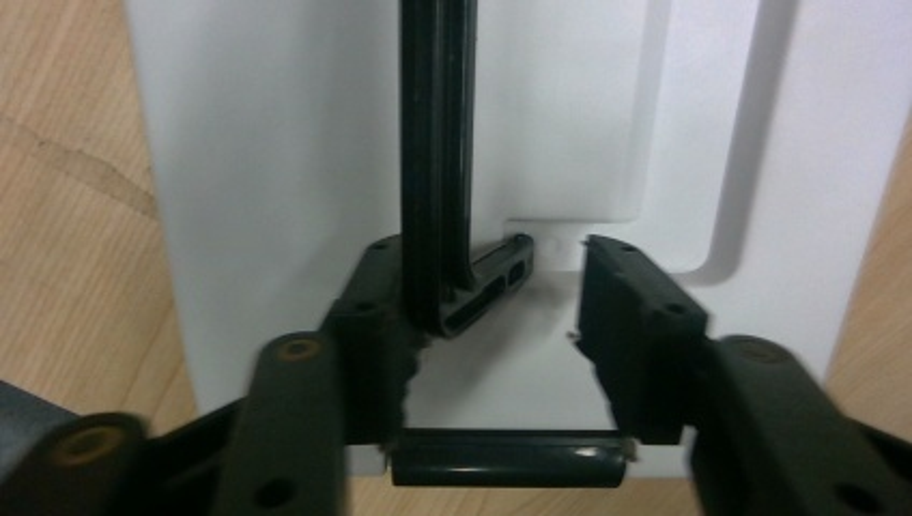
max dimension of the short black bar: 6.4 cm.
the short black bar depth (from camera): 13.1 cm.
